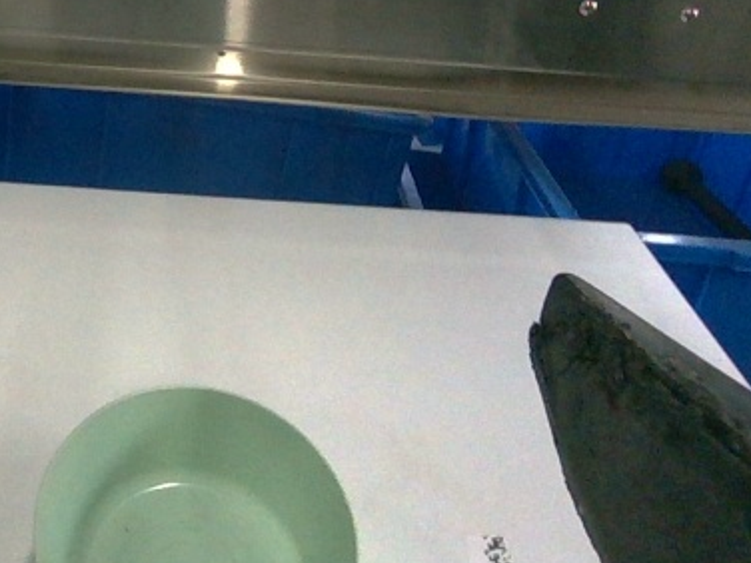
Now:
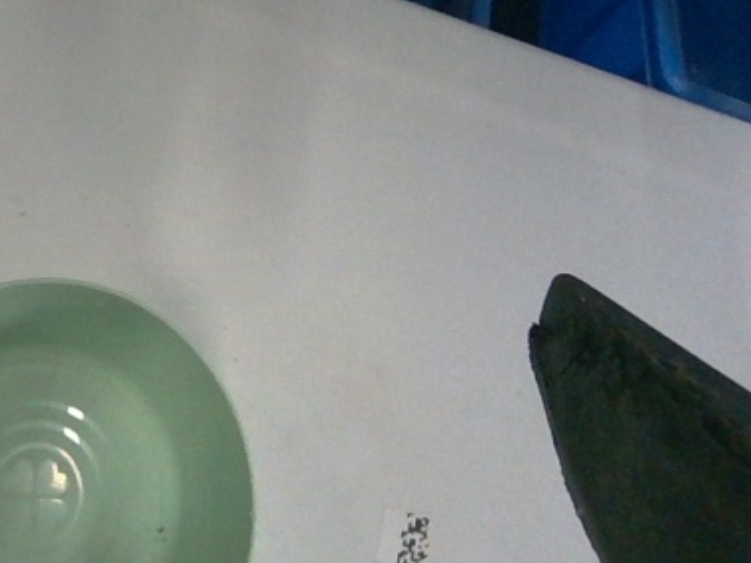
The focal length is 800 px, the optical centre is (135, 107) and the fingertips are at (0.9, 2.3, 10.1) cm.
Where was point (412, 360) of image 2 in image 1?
[442, 430]
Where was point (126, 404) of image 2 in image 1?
[236, 500]
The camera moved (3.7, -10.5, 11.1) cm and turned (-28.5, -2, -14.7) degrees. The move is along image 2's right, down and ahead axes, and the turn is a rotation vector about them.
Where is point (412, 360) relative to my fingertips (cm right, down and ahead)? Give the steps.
In image 1: (442, 430)
Lens distortion: small
With the camera's turn undone = (442, 430) rotated by (28.5, 2, 14.7) degrees = (410, 86)
Shift in y = 86 - 360 = -274 px
Pixels from centre = 86 - 107 = -21 px
Depth = (focal length * move down - pixels from centre * move ahead) / shift = (800 * (-10.5) - (-21) * 11.1) / (-274) = (-8400 - (-233.1)) / (-274) = -8166.9 / (-274) = 29.8 cm
Right of the camera = (x - centre x) * depth / focal length = (412 - 135) * 29.8 / 800 = 10.3 cm
Down from the camera = (y - centre y) * depth / focal length = (360 - 107) * 29.8 / 800 = 9.4 cm
From the fingertips = (right, down, depth) - fingertips = (10.3, 9.4, 29.8) - (0.9, 2.3, 10.1) = (9.4, 7.1, 19.7) cm
Would closing now pinch that exact spot? no
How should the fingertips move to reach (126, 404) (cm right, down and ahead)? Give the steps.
In image 1: (236, 500)
Lens distortion: small
With the camera's turn undone = (236, 500) rotated by (28.5, 2, 14.7) degrees = (208, 93)
Shift in y = 93 - 404 = -311 px
Pixels from centre = 93 - 107 = -14 px
Depth = (focal length * move down - pixels from centre * move ahead) / shift = (800 * (-10.5) - (-14) * 11.1) / (-311) = (-8400 - (-155.4)) / (-311) = -8244.6 / (-311) = 26.5 cm
Right of the camera = (x - centre x) * depth / focal length = (126 - 135) * 26.5 / 800 = -0.3 cm
Down from the camera = (y - centre y) * depth / focal length = (404 - 107) * 26.5 / 800 = 9.8 cm
From the fingertips = (right, down, depth) - fingertips = (-0.3, 9.8, 26.5) - (0.9, 2.3, 10.1) = (-1.2, 7.5, 16.4) cm
Would closing now pinch that exact spot? no
